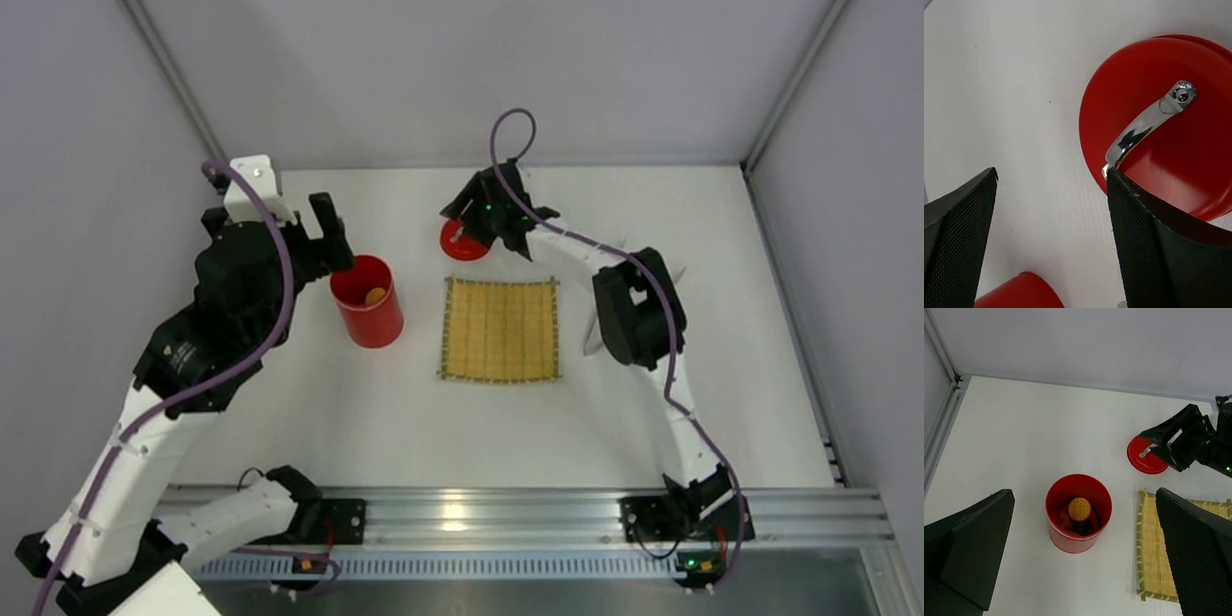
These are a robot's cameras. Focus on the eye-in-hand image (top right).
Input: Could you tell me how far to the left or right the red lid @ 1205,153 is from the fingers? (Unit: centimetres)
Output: 7.4 centimetres to the right to line up with the red lid @ 1205,153.
